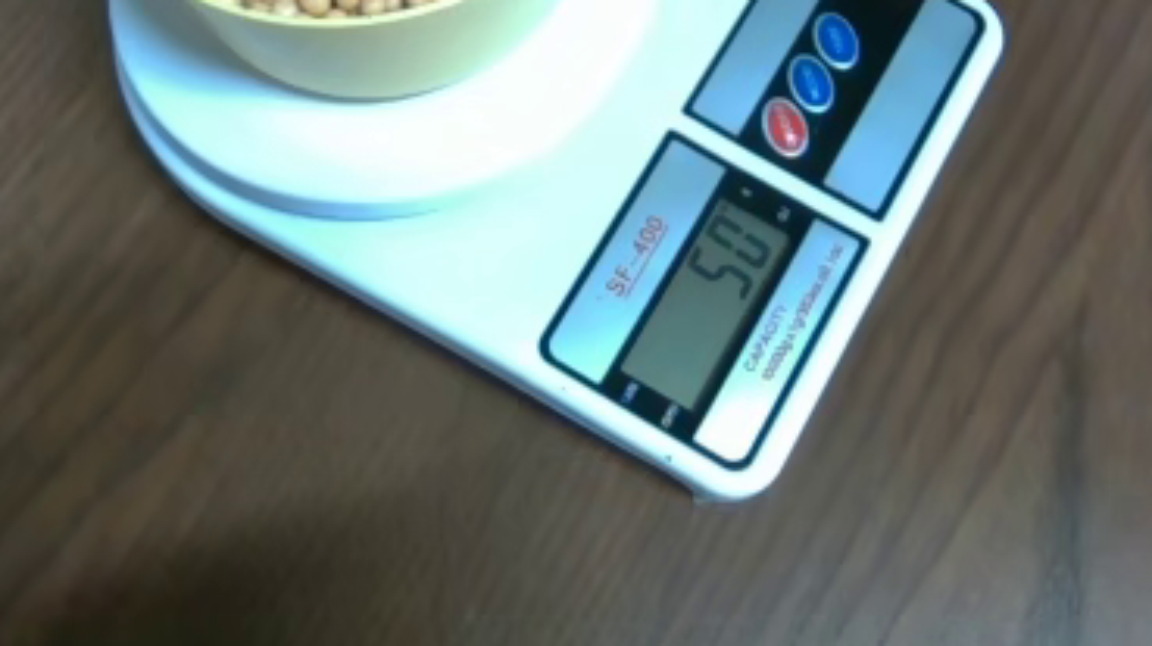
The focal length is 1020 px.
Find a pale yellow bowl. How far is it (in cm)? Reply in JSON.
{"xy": [391, 54], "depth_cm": 21.5}
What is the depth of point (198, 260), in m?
0.275
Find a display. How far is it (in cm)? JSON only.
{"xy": [738, 251], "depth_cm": 24.4}
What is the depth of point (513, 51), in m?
0.240
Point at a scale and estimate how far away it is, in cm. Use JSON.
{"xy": [619, 210], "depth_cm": 24.7}
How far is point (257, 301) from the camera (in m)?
0.270
